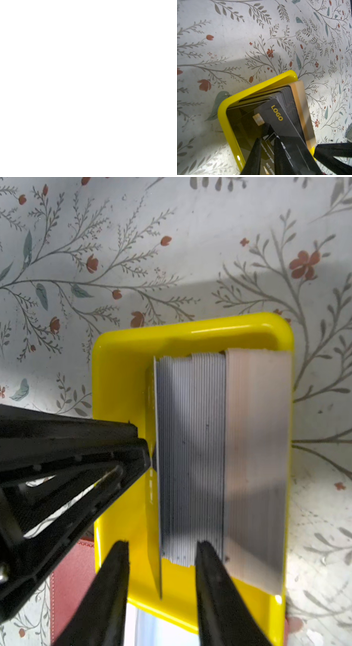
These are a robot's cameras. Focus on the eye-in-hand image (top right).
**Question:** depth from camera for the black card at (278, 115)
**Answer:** approximately 9.0cm

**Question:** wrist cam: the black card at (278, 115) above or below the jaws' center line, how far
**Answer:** up 2.6cm

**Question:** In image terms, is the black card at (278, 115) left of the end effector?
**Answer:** no

